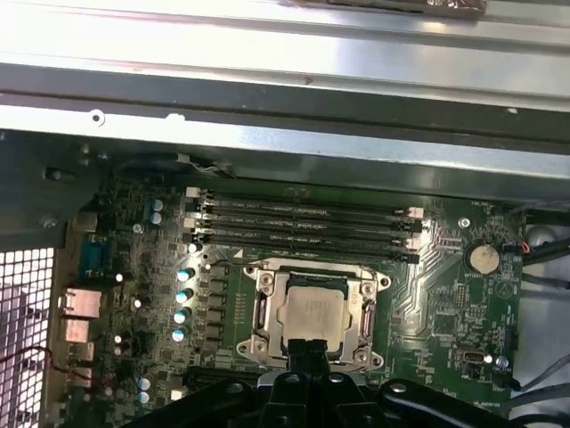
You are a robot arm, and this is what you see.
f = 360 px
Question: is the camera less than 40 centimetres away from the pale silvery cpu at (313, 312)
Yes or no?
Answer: yes

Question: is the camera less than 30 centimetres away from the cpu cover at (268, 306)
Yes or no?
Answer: yes

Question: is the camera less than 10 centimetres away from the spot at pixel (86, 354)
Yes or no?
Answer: no

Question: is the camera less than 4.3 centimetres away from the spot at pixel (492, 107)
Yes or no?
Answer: no

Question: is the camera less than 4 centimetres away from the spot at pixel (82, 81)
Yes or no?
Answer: no

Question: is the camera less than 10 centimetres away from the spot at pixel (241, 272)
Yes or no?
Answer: no

